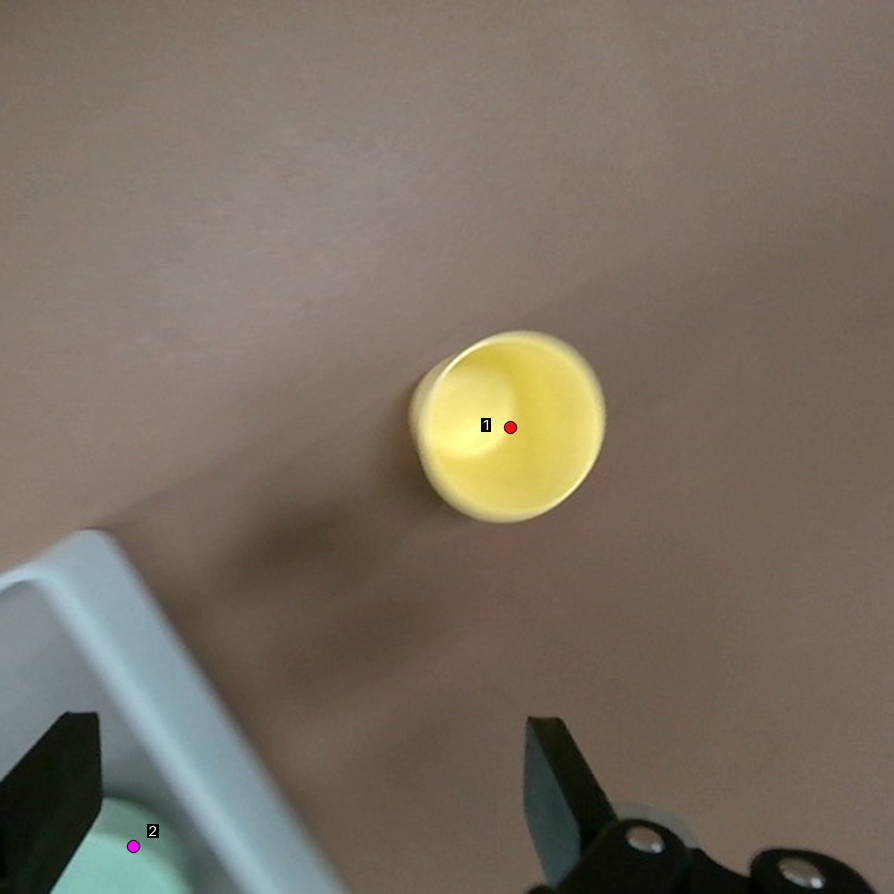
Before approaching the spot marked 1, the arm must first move 8.6 cm right and 5.8 cm up.
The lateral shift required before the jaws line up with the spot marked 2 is 10.0 cm left.
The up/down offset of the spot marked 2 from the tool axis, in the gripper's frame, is 14.2 cm down.
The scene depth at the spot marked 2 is 34.6 cm.
